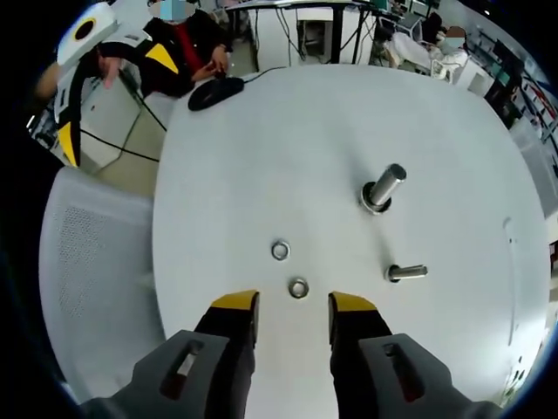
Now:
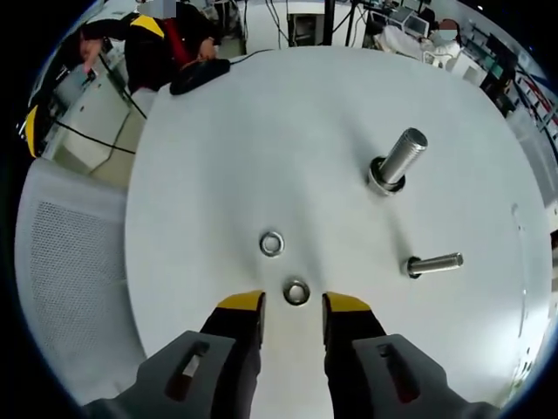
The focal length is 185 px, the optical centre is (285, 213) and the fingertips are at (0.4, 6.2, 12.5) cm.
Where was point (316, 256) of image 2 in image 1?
[315, 261]
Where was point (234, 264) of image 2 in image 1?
[250, 266]
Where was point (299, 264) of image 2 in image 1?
[301, 267]
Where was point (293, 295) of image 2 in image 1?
[296, 290]
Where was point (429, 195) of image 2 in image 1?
[414, 213]
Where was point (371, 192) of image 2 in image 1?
[362, 211]
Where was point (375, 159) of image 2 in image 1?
[367, 183]
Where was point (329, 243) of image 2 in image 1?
[325, 251]
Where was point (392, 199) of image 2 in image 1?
[380, 218]
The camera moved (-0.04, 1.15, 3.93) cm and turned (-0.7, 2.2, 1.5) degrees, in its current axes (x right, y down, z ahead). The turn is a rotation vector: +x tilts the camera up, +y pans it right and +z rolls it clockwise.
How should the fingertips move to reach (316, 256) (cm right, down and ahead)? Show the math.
Same point in image 1: (315, 261)
Lens distortion: small
Corrected for the turn = (315, 261) rotated by (0.7, -2.2, -1.5) degrees = (309, 258)
Disparity in x = 309 − 316 = -7 px, too small to triangulate
Depth ≈ 13.6 cm
Right of the camera = (x − centre x) × depth / focal length = (316 − 285) × 13.6 / 185 = 2.3 cm
Down from the camera = (y − centre y) × depth / focal length = (256 − 213) × 13.6 / 185 = 3.2 cm
From the fingertips = (right, down, depth) − fingertips = (2.3, 3.2, 13.6) − (0.4, 6.2, 12.5) = (1.9, -3.0, 1.1) cm
Between the fingers? no
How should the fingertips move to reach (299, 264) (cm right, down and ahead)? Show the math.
Same point in image 1: (301, 267)
Lens distortion: small
Corrected for the turn = (301, 267) rotated by (0.7, -2.2, -1.5) degrees = (295, 264)
Disparity in x = 295 − 299 = -4 px, too small to triangulate
Depth ≈ 13.5 cm
Right of the camera = (x − centre x) × depth / focal length = (299 − 285) × 13.5 / 185 = 1.0 cm
Down from the camera = (y − centre y) × depth / focal length = (264 − 213) × 13.5 / 185 = 3.7 cm
From the fingertips = (right, down, depth) − fingertips = (1.0, 3.7, 13.5) − (0.4, 6.2, 12.5) = (0.6, -2.5, 1.0) cm
Between the fingers? no
